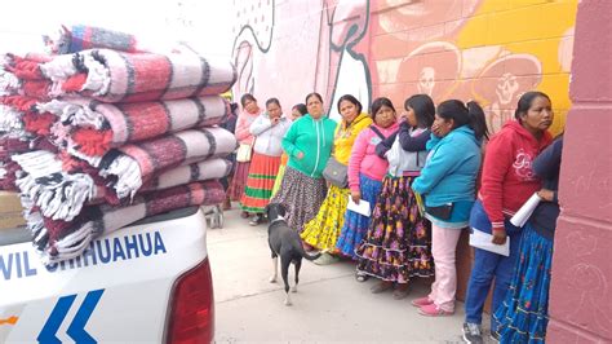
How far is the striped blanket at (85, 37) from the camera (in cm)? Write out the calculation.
Endpoints: (43, 40), (136, 37)
Real size ≈ 31.0 cm
Size in pixels = √((136 − 43)² + (40 − 37)²) = 93 px
Focal length ≈ 460 px
Depth = focal length × real size / size in pixels = 460 × 31.0 / 93 = 153.3 cm
